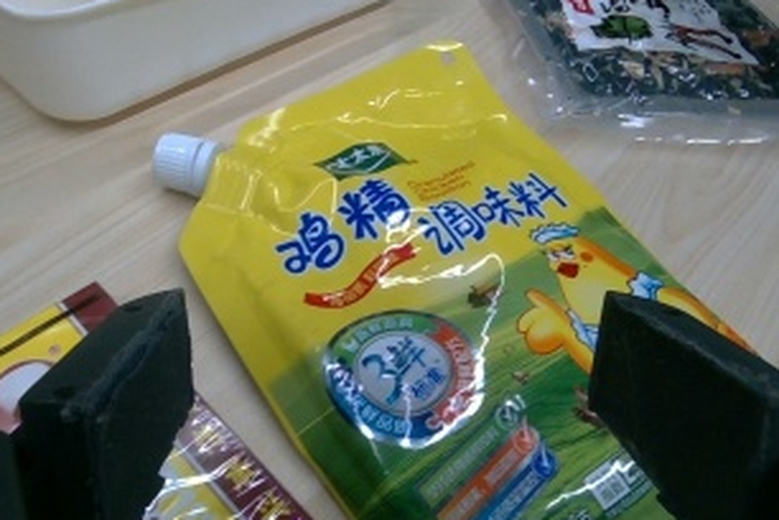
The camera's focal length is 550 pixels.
Is the x-value of the white cap seen at [184, 154] larger than that of the packet seen at [408, 253] in the image?
A. yes
B. no
Answer: B
Drag the white cap seen at [184, 154] horizontally toward the nearest side edge of the frame. Which of its sides is at the front, left or right?
A. left
B. right
Answer: A
